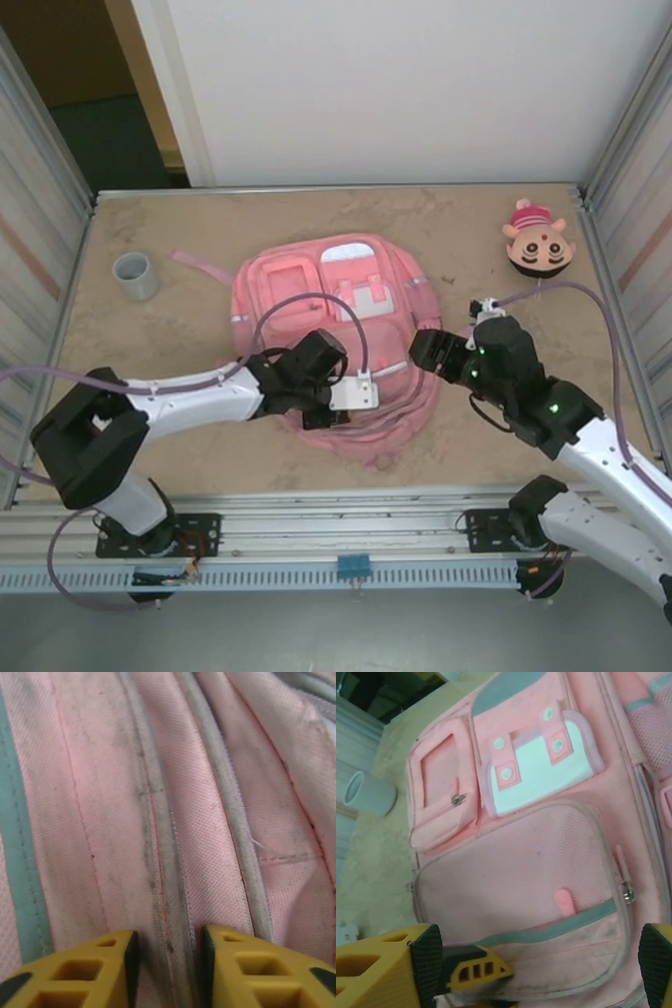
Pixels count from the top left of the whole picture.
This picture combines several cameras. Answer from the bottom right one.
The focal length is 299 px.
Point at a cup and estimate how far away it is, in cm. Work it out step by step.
Location: (369, 793)
Edge pixels: (347, 784), (392, 806)
Size in the image = √((392 - 347)² + (806 - 784)²) = 50 px
Actual size ≈ 9.5 cm
Depth = focal length · actual size / size in the image = 299 · 9.5 / 50 = 56.8 cm
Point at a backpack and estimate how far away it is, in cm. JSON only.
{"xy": [524, 869], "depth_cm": 24.5}
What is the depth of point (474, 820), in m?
0.316
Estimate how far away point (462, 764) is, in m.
0.353
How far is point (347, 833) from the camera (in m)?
0.710
